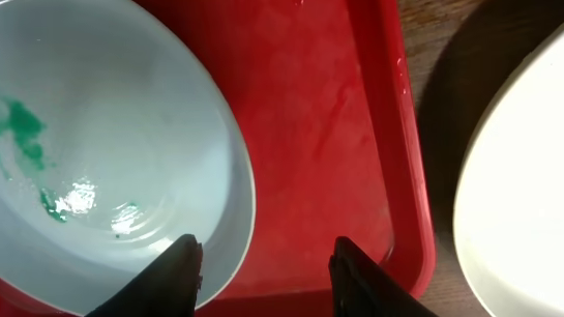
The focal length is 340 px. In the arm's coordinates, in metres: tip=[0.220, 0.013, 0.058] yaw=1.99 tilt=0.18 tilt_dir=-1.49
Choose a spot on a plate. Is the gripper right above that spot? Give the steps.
Plate: pixel (92, 161)
Going straight down, the gripper lands at: (287, 153)
Gap right in the picture ≈ -0.101 m
Gap up in the picture ≈ -0.012 m
Picture right, in the arm's axes = (cos(yaw), sin(yaw)) = (cos(1.99), sin(1.99)) = (-0.407, 0.913)
Picture up, in the arm's axes = (-sin(yaw), cos(yaw)) = (-0.913, -0.407)
Move = gap right × picture right + gap up × picture up = -0.101 × (-0.407, 0.913) + (-0.012) × (-0.913, -0.407) = (0.052, -0.087) m
Target = tip + move = (0.220, 0.013) + (0.052, -0.087) = (0.272, -0.074) m
Length of the move = √(0.052² + (-0.087)²) = 0.101 m
Lined up (within 0.02 m)? 0.101 ≥ 0.02, so no
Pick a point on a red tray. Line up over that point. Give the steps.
Red tray: pixel (262, 4)
Going straight down, the gripper lands at: (287, 153)
Gap right in the picture ≈ -0.012 m
Gap up in the picture ≈ 0.064 m
Picture right, in the arm's axes = (cos(yaw), sin(yaw)) = (cos(1.99), sin(1.99)) = (-0.407, 0.913)
Picture up, in the arm's axes = (-sin(yaw), cos(yaw)) = (-0.913, -0.407)
Move = gap right × picture right + gap up × picture up = -0.012 × (-0.407, 0.913) + 0.064 × (-0.913, -0.407) = (-0.054, -0.037) m
Target = tip + move = (0.220, 0.013) + (-0.054, -0.037) = (0.166, -0.024) m
Length of the move = √((-0.054)² + (-0.037)²) = 0.065 m
Lined up already (within 0.02 m)? 0.065 ≥ 0.02, so no
